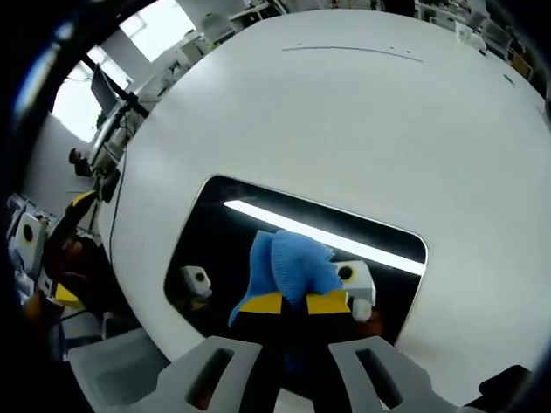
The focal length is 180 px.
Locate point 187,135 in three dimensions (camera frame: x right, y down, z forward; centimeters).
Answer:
(-15.4, -12.2, 27.7)

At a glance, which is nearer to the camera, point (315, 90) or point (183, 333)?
point (183, 333)

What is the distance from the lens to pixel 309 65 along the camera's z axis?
240 mm

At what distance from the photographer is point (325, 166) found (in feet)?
0.532

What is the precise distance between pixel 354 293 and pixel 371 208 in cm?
6.8

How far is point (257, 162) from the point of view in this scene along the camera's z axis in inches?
7.55

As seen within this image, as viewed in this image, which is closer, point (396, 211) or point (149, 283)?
point (396, 211)

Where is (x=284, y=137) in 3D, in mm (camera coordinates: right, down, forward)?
(9, -76, 192)

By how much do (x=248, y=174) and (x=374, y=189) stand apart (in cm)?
12.4

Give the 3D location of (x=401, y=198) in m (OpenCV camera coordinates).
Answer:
(0.103, -0.007, 0.127)

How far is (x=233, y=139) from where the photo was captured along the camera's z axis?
222mm

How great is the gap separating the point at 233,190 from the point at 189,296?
12.0 centimetres

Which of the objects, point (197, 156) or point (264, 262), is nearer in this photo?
point (264, 262)

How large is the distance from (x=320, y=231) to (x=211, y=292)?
11.5 centimetres

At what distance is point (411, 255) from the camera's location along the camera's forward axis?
10.5 cm

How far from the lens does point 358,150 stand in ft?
0.510

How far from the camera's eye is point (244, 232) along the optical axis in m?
0.163

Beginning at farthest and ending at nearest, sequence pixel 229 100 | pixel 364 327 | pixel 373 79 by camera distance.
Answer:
1. pixel 229 100
2. pixel 373 79
3. pixel 364 327

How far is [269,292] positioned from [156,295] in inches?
7.23

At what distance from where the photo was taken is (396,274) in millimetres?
105

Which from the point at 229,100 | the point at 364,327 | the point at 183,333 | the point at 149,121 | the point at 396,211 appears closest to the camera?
the point at 364,327

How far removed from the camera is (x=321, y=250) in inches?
4.46

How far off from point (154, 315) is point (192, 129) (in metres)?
0.297
